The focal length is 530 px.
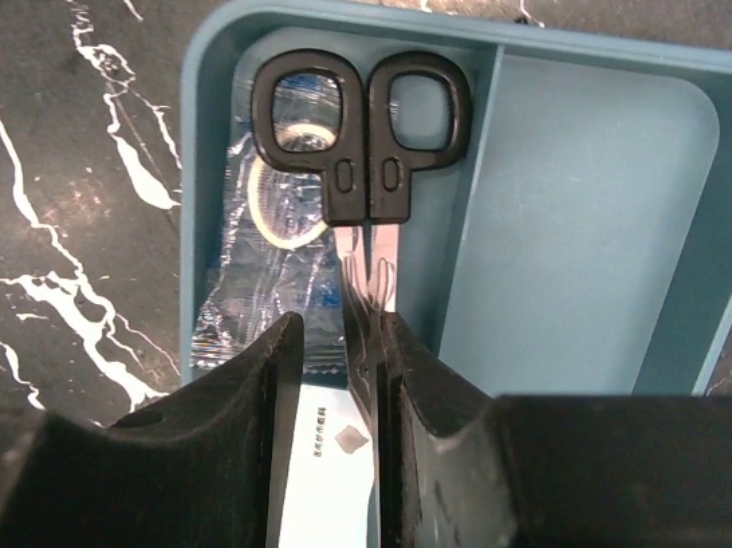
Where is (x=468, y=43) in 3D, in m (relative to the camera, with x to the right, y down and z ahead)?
(0.026, -0.059, 0.134)

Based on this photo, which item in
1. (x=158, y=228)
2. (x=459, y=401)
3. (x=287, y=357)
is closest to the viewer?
(x=459, y=401)

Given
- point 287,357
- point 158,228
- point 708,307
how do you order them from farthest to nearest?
point 158,228 → point 708,307 → point 287,357

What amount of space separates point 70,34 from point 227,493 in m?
0.153

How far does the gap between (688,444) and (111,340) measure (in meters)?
0.196

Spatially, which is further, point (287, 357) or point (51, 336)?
point (51, 336)

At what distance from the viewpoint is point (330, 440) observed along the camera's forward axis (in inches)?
7.56

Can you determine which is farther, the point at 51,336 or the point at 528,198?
the point at 51,336

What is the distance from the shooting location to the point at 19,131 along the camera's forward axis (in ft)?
0.547

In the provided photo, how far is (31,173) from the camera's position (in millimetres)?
171

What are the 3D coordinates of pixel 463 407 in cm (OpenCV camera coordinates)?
(1.4, 2.0, 7.9)

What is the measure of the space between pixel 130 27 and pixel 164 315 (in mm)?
94

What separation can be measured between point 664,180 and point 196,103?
137mm

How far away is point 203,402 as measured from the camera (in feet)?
0.267

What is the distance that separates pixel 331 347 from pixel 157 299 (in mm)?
67

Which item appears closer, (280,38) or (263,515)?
(263,515)

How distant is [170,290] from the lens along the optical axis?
0.602ft

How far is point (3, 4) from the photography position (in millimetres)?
153

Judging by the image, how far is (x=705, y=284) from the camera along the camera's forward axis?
151mm

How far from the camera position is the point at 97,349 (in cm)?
19.4

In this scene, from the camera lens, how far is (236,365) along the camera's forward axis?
0.329ft

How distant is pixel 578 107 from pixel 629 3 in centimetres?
3.0

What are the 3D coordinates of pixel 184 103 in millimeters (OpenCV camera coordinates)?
(-47, -44, 133)
